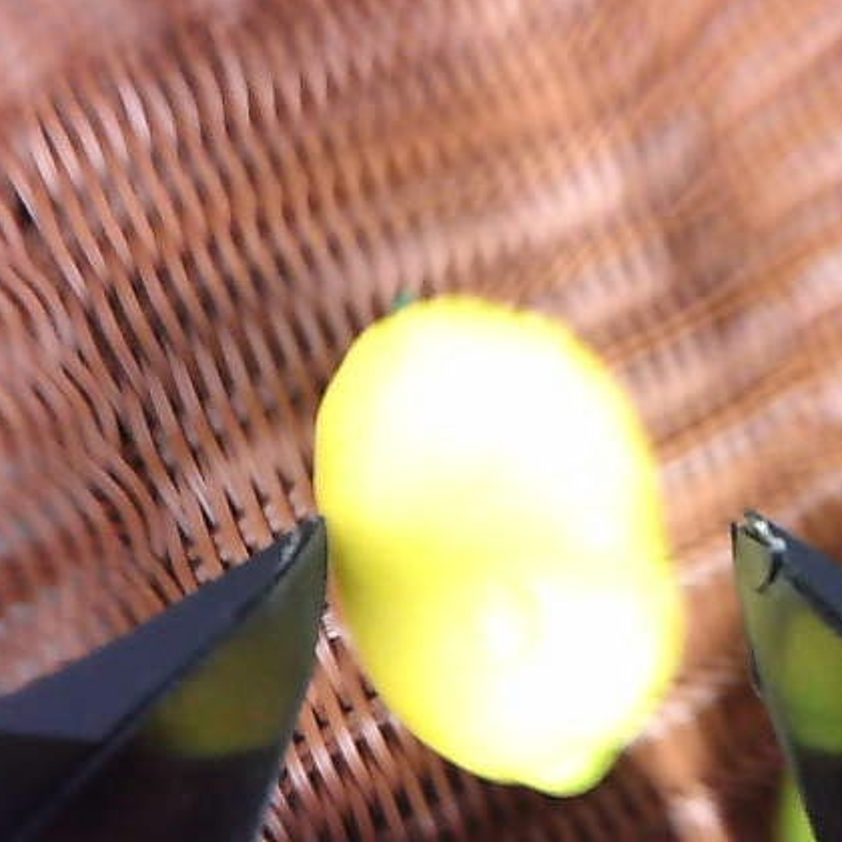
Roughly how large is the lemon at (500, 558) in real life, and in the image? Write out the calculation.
Real size ~ 7.9 cm
Edges: (449, 297), (547, 795)
Apparent size = sqrt((547 - 449)**2 + (795 - 297)**2) = 508 px
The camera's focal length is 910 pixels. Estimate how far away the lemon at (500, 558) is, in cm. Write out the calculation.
Distance = focal length * real size / apparent size = 910 * 7.9 / 508 = 14.2 cm
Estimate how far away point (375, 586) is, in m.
0.132
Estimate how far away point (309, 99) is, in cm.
19.2
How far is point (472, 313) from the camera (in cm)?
14.7
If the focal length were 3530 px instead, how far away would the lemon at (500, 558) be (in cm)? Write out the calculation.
Distance = focal length * real size / apparent size = 3530 * 7.9 / 508 = 54.9 cm
